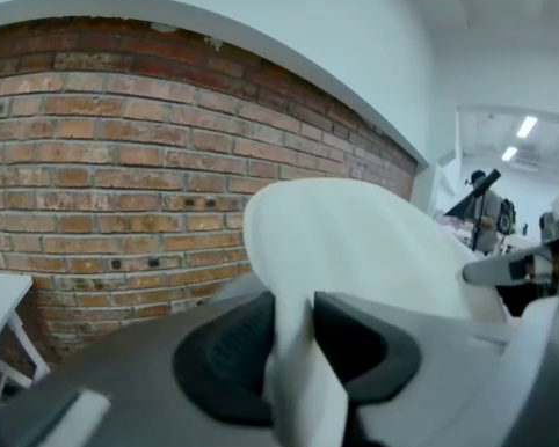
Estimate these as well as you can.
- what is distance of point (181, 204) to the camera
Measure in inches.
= 17.6
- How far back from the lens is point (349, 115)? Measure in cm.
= 68.8
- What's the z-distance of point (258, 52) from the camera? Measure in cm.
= 35.8
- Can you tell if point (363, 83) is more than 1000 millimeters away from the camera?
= No
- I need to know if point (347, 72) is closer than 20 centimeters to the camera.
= No
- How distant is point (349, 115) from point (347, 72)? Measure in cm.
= 25.9
